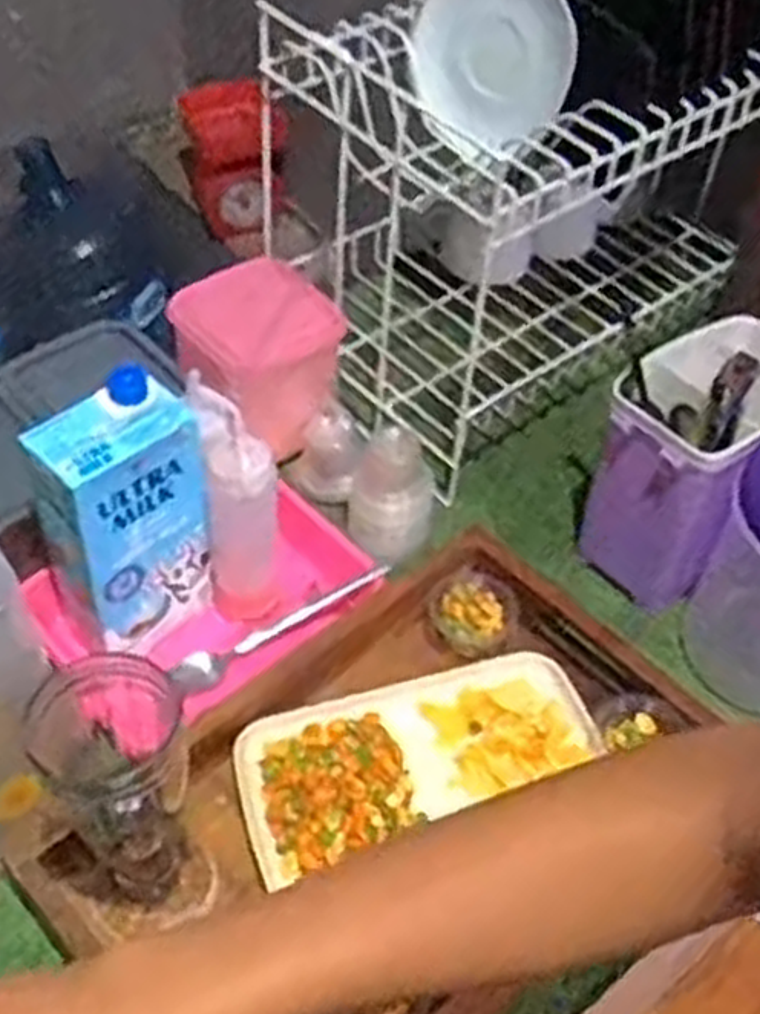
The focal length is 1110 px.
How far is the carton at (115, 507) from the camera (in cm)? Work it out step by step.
Endpoints: (113, 369), (173, 628)
Physical span ≈ 17.7 cm
Apparent span = √((173 − 113)² + (628 − 369)²) = 266 px
Distance = focal length × physical span / apparent span = 1110 × 17.7 / 266 = 73.9 cm
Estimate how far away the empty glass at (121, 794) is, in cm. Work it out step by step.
Endpoints: (90, 655), (144, 930)
Physical span ≈ 15.7 cm
Apparent span = √((144 − 90)² + (930 − 655)²) = 280 px
Distance = focal length × physical span / apparent span = 1110 × 15.7 / 280 = 62.2 cm
